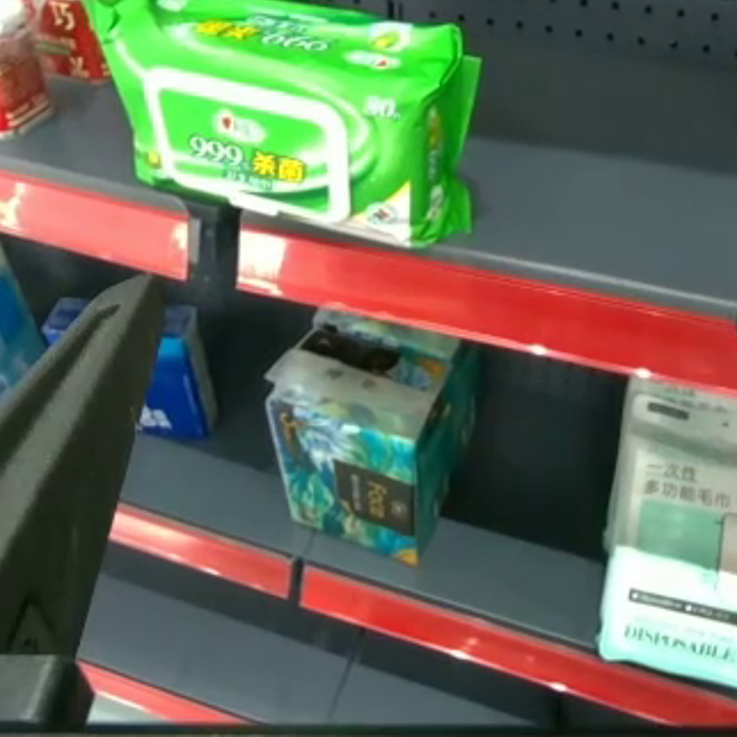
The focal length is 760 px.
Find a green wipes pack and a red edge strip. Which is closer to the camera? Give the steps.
Green wipes pack: at (296, 99), depth ≈ 36.1 cm
Red edge strip: at (621, 687), depth ≈ 64.2 cm
Compare the depths: 36.1 < 64.2
Closer to the camera: green wipes pack
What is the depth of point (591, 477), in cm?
77.6
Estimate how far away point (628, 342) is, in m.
0.392
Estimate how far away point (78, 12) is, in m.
0.522
